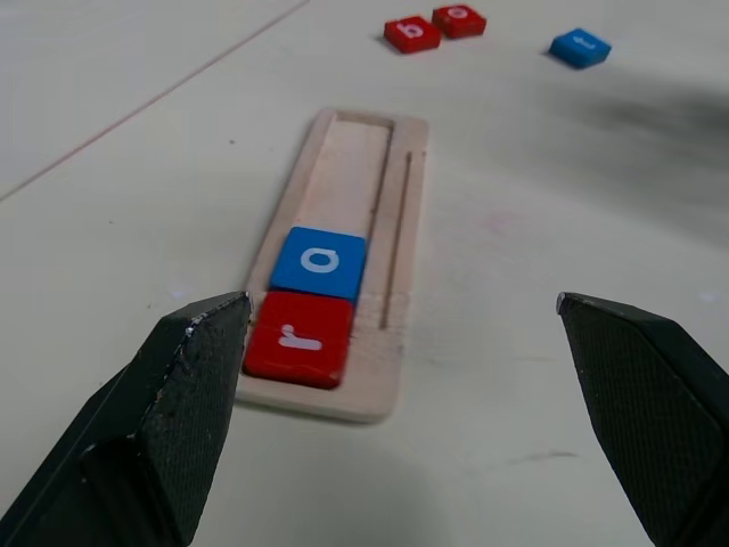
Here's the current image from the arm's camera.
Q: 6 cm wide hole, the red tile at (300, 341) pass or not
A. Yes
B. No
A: A.
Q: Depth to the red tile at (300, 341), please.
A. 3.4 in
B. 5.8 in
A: B.
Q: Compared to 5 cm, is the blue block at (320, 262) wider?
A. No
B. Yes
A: A.
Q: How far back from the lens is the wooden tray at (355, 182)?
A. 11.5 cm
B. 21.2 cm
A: B.
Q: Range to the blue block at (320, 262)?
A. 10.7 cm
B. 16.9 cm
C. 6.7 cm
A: B.
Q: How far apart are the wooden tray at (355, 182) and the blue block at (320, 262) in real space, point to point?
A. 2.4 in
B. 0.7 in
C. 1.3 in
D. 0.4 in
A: A.
